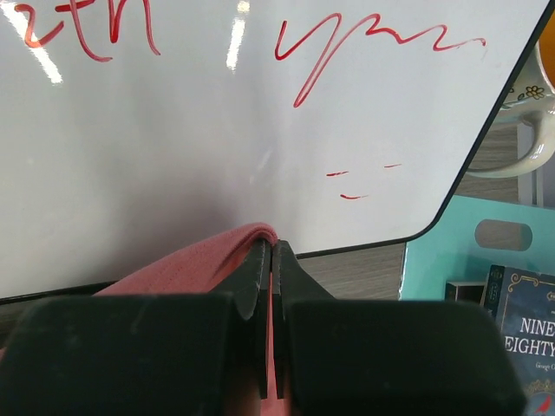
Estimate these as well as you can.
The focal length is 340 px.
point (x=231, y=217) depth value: 221 millimeters
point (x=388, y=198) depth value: 250 millimeters
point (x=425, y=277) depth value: 335 millimeters
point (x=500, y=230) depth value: 364 millimeters
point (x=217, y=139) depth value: 181 millimeters
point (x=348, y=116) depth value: 194 millimeters
